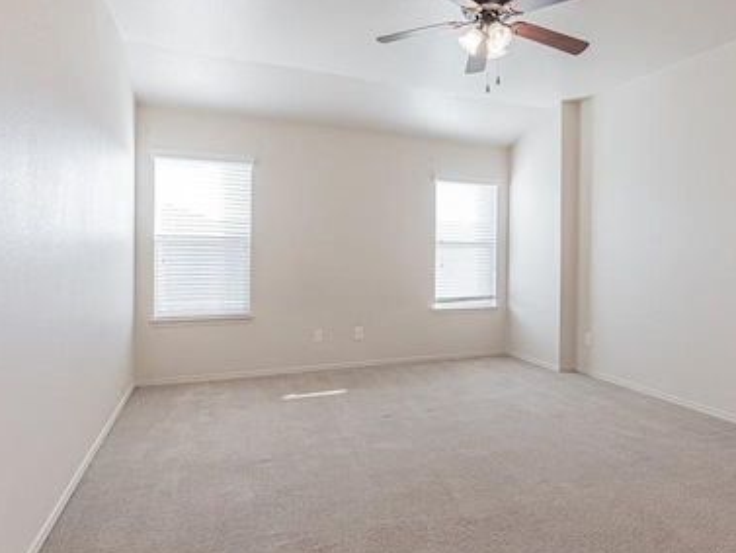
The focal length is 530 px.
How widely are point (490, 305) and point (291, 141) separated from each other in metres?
2.91

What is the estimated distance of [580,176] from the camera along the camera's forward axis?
513 centimetres

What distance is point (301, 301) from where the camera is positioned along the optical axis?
570 centimetres

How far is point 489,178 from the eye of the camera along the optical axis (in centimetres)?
621

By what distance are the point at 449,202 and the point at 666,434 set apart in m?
3.63

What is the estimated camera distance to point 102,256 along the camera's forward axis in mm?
3603

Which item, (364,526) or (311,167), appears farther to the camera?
(311,167)

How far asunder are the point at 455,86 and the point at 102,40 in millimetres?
2738

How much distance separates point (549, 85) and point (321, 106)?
7.13 feet

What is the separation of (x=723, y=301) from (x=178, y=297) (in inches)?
186

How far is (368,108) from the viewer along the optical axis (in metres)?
5.29

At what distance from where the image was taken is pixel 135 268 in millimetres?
5210

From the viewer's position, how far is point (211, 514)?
262 centimetres

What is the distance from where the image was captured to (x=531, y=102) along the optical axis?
5.22 m

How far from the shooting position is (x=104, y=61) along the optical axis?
3.55m

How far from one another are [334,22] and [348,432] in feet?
9.01

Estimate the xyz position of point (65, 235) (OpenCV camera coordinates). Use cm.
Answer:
(-135, -19, 273)

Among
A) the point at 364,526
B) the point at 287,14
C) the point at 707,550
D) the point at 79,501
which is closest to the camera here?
the point at 707,550

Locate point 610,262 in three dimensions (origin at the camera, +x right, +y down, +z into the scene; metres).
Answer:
(2.32, -0.13, 4.71)

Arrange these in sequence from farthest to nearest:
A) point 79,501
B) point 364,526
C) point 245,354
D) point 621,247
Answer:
point 245,354, point 621,247, point 79,501, point 364,526

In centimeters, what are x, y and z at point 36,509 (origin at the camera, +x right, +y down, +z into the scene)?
(-128, 92, 238)

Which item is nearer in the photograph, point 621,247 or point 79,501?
point 79,501

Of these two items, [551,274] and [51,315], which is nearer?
[51,315]
